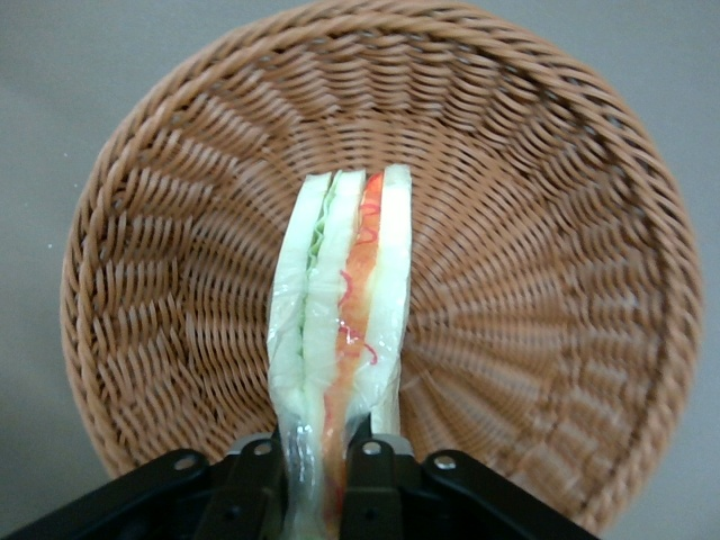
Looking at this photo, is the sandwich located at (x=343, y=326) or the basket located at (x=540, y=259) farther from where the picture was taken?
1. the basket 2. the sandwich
1
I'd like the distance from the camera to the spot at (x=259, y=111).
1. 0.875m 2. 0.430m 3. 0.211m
3
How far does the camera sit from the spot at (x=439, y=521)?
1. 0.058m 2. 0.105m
2
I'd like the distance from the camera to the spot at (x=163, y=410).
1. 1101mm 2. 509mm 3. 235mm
3
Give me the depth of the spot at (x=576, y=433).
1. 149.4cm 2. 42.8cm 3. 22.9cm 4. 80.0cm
3
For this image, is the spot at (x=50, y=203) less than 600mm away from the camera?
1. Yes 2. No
1
